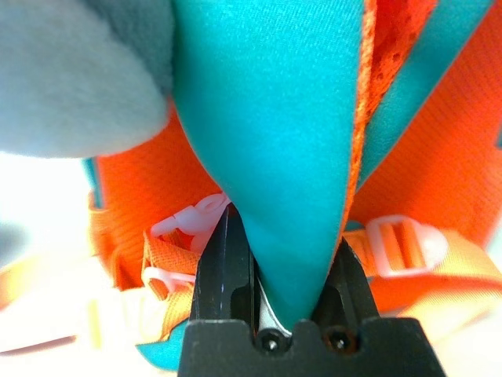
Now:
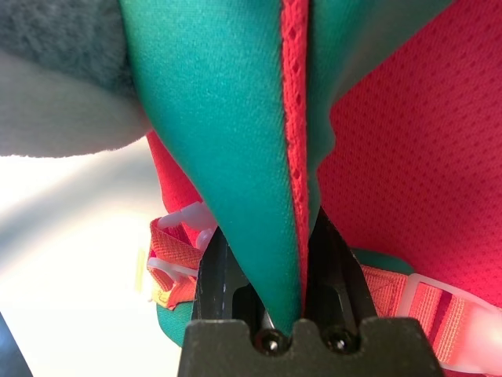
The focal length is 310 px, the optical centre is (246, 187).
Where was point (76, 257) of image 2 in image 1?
out of view
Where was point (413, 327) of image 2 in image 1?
on the gripper
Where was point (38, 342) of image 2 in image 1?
out of view
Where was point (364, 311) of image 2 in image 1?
on the gripper
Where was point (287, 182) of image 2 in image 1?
moved
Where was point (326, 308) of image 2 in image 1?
on the gripper
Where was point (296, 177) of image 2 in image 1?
moved
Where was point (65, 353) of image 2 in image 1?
out of view
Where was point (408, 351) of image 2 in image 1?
on the gripper
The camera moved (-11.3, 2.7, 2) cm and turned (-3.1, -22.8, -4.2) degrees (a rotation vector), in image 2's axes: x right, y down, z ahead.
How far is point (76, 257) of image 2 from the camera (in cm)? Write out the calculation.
Match in image 1: out of view, so can't triangulate
Depth by eye ~ 29.1 cm
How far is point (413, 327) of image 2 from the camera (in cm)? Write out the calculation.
Match in image 1: it moves with the camera, so can't triangulate
Depth by eye ~ 6.3 cm
